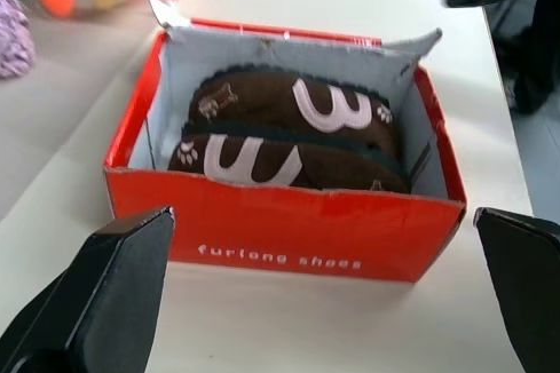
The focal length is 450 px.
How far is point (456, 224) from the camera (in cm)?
25.6
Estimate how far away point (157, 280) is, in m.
0.09
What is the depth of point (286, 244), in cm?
27.1
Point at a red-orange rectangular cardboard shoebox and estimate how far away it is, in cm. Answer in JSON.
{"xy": [379, 235], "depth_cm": 26.3}
